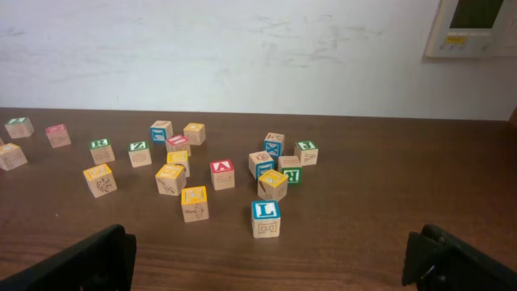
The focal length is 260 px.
Estimate the true distance between the pale-wood cube at (171, 180) and the small cube at (98, 175).
0.103 m
how wide the pale-wood cube at (171, 180) is?
0.039 m
